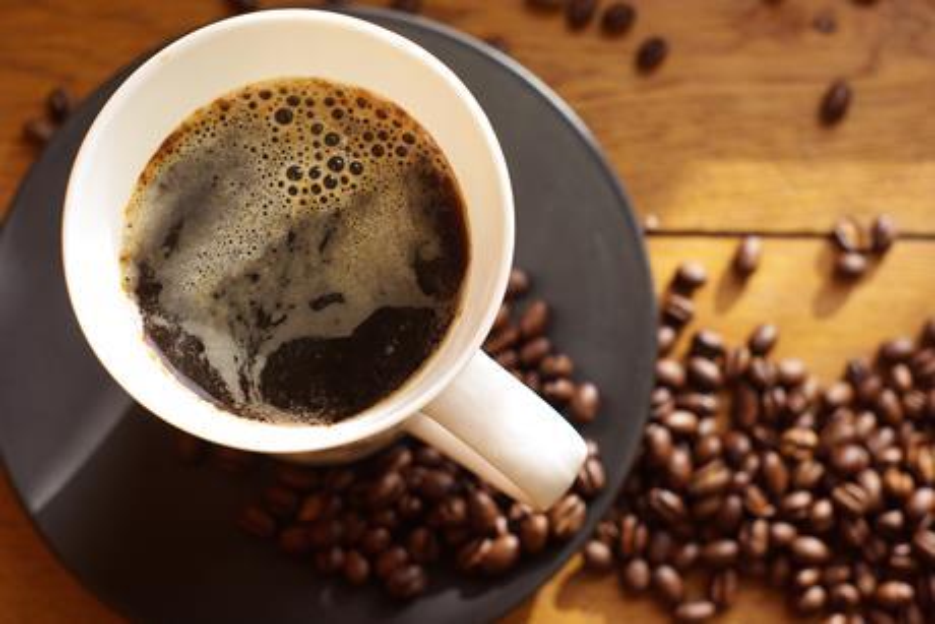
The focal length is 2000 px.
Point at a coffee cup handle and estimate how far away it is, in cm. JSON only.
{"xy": [503, 433], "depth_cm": 39.5}
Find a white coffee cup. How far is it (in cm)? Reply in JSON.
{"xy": [448, 377], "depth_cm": 37.6}
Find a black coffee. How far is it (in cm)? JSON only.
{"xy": [297, 251], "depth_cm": 41.3}
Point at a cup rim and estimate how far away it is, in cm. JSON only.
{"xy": [383, 407], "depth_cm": 38.7}
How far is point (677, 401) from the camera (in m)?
0.504
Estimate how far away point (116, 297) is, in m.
0.396
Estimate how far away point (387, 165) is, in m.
0.415
